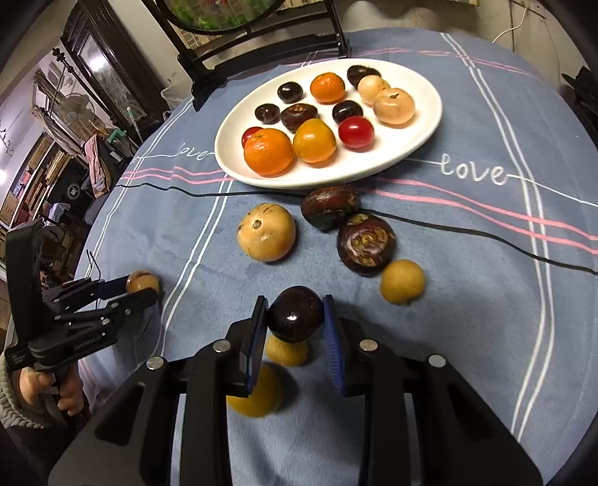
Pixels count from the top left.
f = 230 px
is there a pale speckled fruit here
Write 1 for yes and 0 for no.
1
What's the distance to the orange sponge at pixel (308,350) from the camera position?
Not in the image.
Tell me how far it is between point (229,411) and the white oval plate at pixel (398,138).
~0.272 m.
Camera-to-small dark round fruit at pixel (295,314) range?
~0.111 m.
